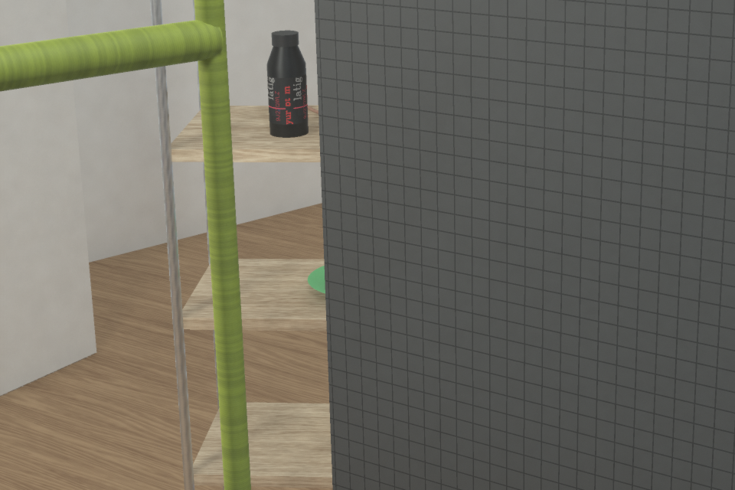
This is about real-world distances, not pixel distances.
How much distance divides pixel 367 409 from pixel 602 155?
8.65 inches

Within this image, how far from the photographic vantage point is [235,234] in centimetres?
53.1

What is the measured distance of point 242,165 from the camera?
13.353 ft

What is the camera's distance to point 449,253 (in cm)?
80.5

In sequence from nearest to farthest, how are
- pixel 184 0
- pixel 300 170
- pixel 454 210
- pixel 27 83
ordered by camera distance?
pixel 27 83, pixel 454 210, pixel 184 0, pixel 300 170

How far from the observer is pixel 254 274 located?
1.893 m

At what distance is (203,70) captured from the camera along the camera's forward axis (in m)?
0.511

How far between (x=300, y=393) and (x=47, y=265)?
1.874 feet

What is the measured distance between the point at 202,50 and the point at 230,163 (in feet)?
0.135

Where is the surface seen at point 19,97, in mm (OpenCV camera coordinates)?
(-668, -283, 2977)

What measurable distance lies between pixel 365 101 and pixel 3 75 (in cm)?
37.1

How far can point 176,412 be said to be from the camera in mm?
2976

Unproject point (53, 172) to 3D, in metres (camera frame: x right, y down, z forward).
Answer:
(-0.623, -0.144, 3.082)

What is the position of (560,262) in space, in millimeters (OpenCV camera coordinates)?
(95, 9, 766)

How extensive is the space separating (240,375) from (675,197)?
26.4 cm

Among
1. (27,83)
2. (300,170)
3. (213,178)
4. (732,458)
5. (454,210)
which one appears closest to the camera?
(27,83)

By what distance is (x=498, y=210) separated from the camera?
2.559 feet

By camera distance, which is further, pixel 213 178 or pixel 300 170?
pixel 300 170

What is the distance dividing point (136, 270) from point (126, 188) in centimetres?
22.4

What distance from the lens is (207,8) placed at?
1.652 feet

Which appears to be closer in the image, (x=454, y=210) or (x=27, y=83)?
(x=27, y=83)

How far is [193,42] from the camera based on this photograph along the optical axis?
49.9 centimetres
